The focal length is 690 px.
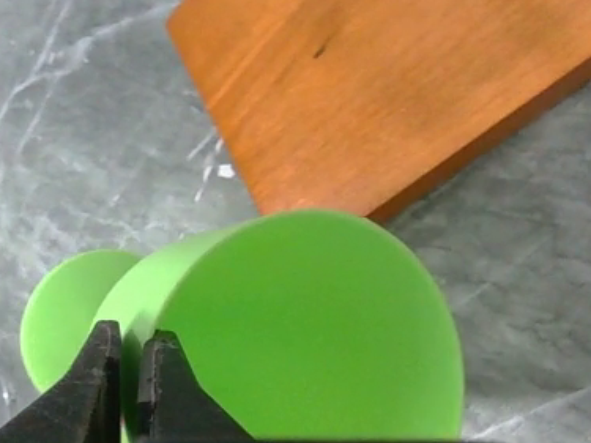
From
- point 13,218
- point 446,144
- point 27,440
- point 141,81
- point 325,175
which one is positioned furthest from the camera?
point 13,218

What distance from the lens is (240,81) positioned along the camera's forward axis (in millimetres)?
262

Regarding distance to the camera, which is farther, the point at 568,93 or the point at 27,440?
the point at 568,93

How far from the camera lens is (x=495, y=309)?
0.23 metres

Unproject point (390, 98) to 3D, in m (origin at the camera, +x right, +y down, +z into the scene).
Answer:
(0.028, -0.039, 0.227)

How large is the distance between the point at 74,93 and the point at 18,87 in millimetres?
57

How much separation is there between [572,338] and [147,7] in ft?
0.74

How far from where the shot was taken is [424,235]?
242 millimetres

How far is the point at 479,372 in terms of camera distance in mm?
232

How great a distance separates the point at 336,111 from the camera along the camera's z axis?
0.781 ft

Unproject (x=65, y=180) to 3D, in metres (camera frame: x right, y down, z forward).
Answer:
(-0.126, -0.023, 0.361)

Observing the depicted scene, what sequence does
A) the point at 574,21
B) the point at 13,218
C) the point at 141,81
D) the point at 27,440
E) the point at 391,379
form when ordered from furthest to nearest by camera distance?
the point at 13,218, the point at 141,81, the point at 574,21, the point at 391,379, the point at 27,440

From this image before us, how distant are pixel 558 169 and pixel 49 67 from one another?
0.879ft

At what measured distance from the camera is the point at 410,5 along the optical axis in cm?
22.3

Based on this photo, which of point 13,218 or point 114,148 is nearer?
point 114,148

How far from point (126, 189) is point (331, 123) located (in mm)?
133

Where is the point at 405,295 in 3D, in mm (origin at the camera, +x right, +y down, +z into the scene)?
(24, 17, 163)

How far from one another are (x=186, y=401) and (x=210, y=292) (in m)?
0.06

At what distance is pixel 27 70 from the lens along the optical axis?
379 mm

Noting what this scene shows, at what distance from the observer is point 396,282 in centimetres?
16.2

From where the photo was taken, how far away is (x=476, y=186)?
0.765 ft

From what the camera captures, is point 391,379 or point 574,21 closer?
point 391,379

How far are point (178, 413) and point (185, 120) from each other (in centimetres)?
23.2
